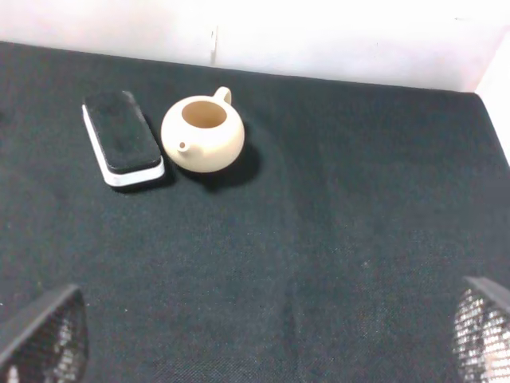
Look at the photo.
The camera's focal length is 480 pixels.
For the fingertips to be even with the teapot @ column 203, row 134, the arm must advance 35.4cm.
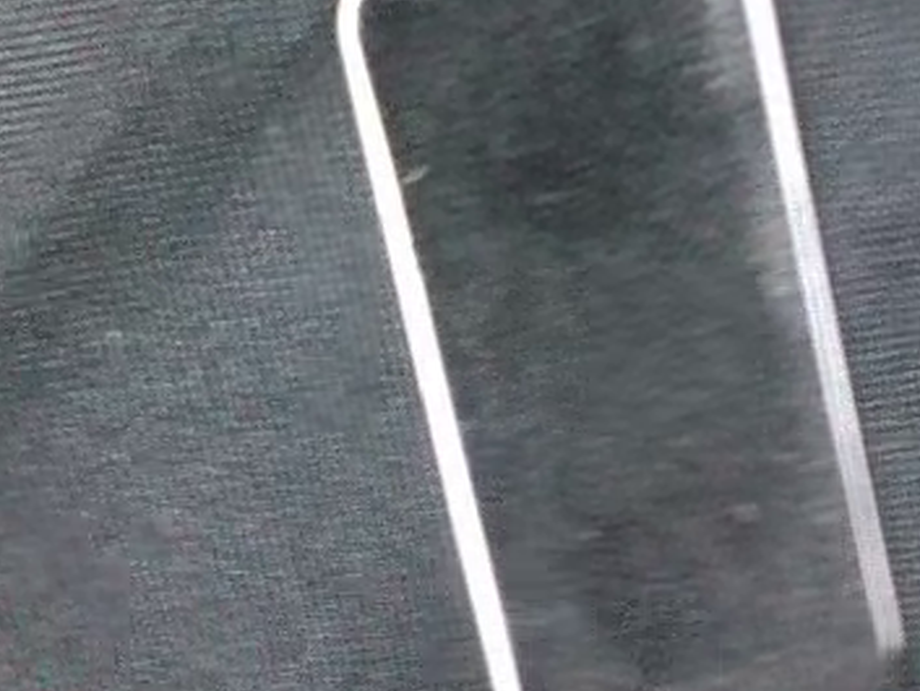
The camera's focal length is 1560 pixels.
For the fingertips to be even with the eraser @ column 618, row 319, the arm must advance 11.1cm.
